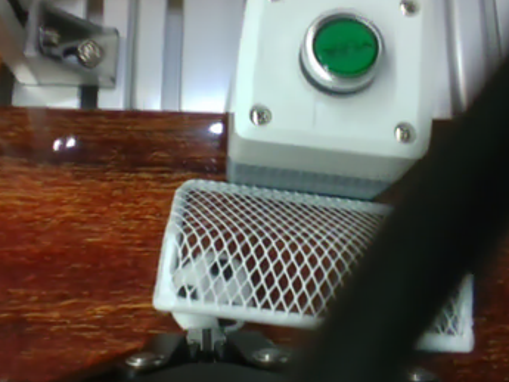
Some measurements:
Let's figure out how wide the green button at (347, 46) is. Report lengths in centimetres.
Approximately 2.2 cm.
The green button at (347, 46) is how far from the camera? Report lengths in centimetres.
Approximately 23.7 cm.
